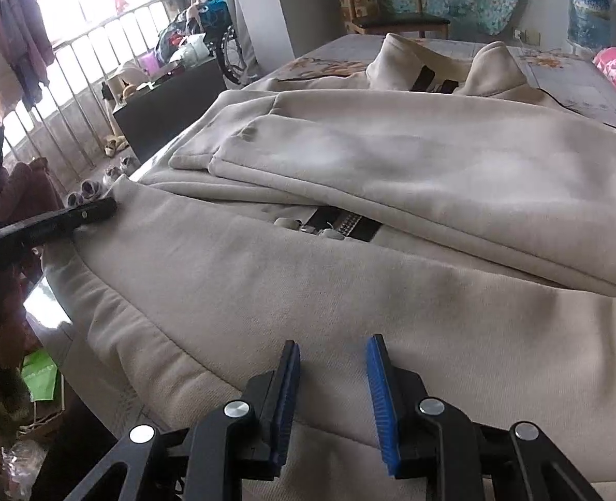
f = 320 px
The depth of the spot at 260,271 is 160mm.
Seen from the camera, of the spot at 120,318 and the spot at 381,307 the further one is the spot at 120,318.
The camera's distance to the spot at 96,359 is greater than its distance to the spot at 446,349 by 56mm.
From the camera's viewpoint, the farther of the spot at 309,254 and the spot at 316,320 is the spot at 309,254.
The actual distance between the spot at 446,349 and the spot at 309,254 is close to 79mm.
